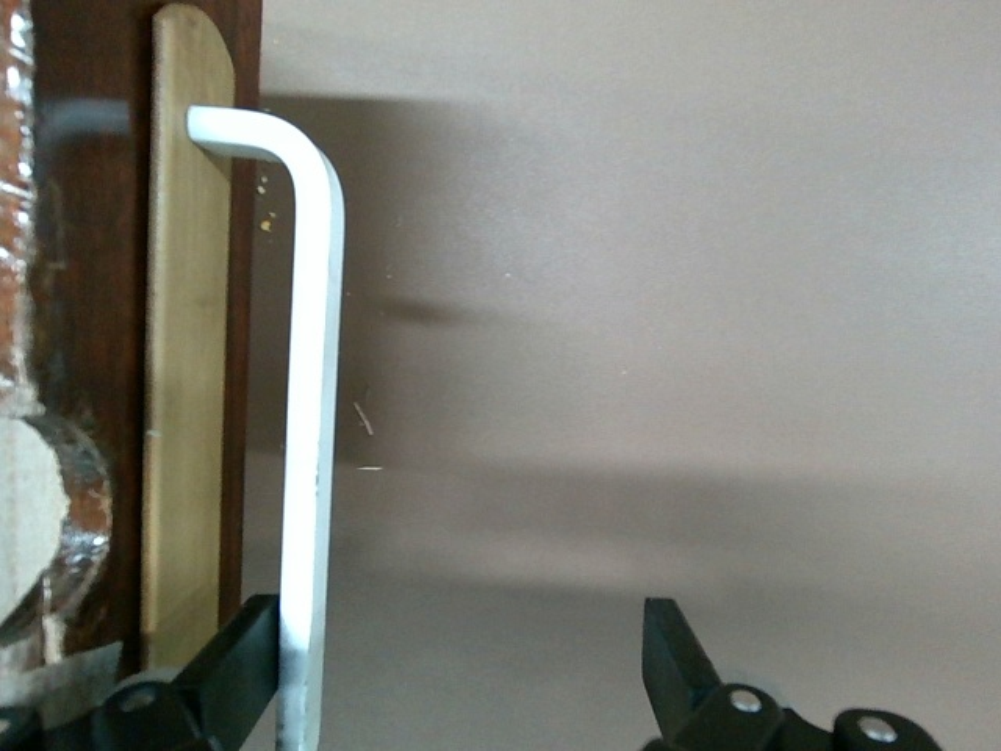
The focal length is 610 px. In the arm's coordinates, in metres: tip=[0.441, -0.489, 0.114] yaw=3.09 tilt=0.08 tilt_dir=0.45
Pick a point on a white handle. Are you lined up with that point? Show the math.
White handle: pixel (227, 132)
Spot straight below the gripper: (500, 483)
Gap right in the picture ≈ -0.047 m
Gap up in the picture ≈ 0.121 m
Picture right, in the arm's axes = (cos(yaw), sin(yaw)) = (cos(3.09), sin(3.09)) = (-0.999, 0.052)
Picture up, in the arm's axes = (-sin(yaw), cos(yaw)) = (-0.052, -0.999)
Move = gap right * picture right + gap up * picture up = -0.047 * (-0.999, 0.052) + 0.121 * (-0.052, -0.999) = (0.041, -0.123) m
Goal = tip + move = (0.441, -0.489) + (0.041, -0.123) = (0.482, -0.612) m
Length of the move = sqrt(0.041^2 + (-0.123)^2) = 0.130 m
Lined up (within 0.02 m)? 0.130 >= 0.02, so no
